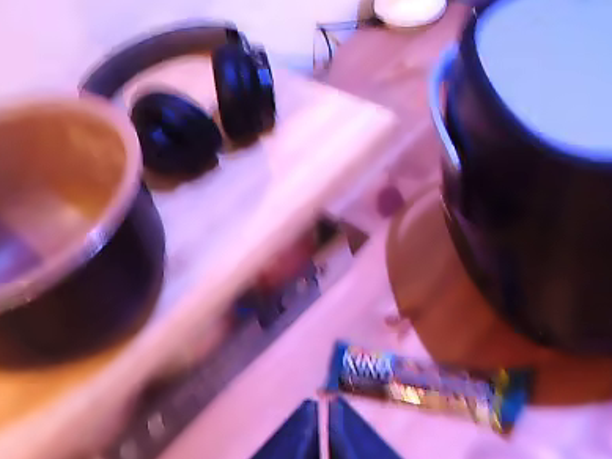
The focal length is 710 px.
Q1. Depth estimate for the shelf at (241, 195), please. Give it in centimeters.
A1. 52.6cm

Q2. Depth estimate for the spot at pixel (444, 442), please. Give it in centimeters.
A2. 51.6cm

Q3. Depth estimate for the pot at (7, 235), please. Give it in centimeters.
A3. 47.3cm

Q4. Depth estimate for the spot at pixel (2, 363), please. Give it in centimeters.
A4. 41.9cm

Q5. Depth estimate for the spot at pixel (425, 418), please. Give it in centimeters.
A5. 53.1cm

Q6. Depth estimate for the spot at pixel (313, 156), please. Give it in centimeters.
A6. 53.9cm

